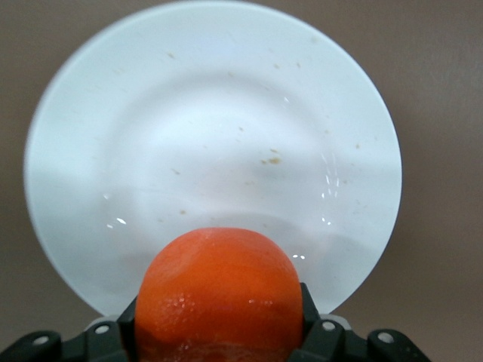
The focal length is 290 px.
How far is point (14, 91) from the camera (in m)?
0.182
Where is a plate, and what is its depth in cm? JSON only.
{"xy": [201, 113], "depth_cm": 18.5}
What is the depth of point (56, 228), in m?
0.181
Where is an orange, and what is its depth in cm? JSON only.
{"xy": [220, 294], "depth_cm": 11.0}
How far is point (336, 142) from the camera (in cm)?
18.0
